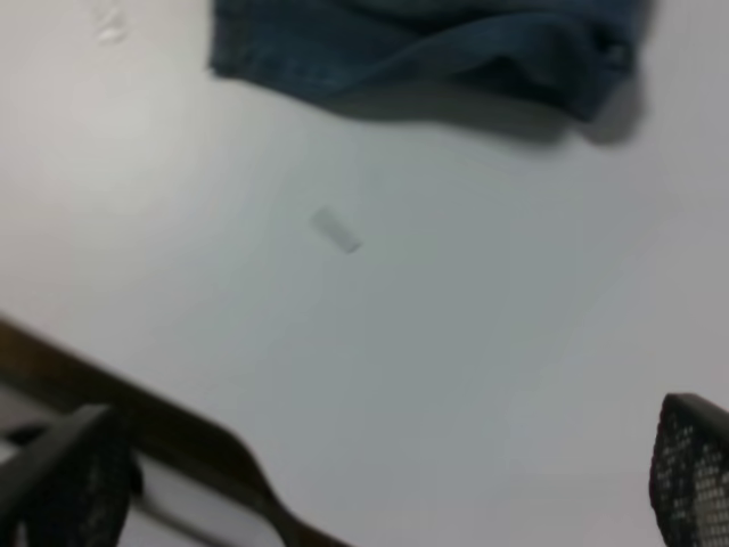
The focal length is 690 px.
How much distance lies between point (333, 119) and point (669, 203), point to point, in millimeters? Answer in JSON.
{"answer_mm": 191}
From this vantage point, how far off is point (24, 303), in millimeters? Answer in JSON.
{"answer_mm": 388}
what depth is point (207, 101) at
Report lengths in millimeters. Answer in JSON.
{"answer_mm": 395}
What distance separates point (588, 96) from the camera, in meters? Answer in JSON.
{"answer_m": 0.377}
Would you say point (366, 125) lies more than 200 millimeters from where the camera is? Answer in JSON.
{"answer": true}
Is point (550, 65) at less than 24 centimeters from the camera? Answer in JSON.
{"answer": false}
